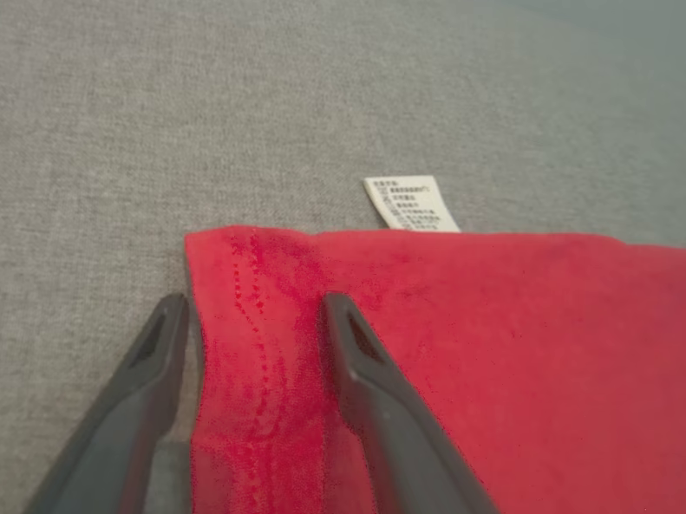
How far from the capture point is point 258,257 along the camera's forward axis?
0.109 m

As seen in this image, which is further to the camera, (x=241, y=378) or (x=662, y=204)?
(x=662, y=204)

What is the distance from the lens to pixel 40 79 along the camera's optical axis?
0.116 meters

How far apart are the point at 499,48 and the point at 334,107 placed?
0.130 m

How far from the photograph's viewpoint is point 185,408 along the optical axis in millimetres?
88

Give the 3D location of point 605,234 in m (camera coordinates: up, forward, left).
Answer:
(0.008, 0.177, -0.097)

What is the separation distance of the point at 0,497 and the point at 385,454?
7.1 centimetres

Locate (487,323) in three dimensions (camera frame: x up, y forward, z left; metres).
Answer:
(-0.019, 0.127, -0.040)

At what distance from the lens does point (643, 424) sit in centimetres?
12.9

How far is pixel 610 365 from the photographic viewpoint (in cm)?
13.7

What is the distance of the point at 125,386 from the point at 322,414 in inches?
1.77

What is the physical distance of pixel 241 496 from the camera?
0.264 feet

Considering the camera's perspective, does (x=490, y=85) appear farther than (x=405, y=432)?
Yes

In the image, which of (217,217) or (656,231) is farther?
(656,231)

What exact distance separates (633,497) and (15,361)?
150mm

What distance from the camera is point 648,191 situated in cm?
20.8

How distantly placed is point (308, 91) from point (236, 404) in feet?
0.380

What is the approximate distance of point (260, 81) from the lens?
0.150 metres

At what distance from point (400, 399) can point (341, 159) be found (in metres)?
0.088

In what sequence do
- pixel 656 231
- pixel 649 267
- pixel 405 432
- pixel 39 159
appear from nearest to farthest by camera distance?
pixel 405 432
pixel 39 159
pixel 649 267
pixel 656 231

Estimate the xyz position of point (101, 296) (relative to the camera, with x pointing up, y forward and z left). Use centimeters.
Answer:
(-0.9, 9.1, 5.6)

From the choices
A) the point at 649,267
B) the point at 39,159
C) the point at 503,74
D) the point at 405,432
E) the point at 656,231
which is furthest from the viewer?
the point at 503,74

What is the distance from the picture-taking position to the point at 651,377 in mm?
142
